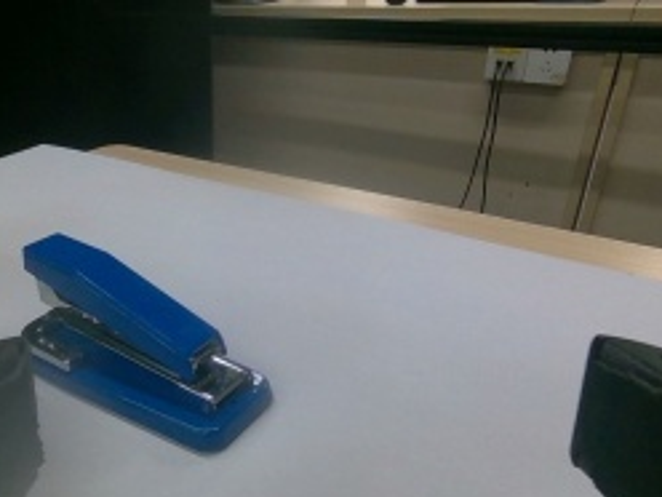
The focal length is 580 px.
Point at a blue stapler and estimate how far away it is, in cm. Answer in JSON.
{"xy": [126, 348], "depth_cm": 26.9}
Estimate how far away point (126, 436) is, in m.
0.252
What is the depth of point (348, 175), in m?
1.628
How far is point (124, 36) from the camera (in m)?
1.138
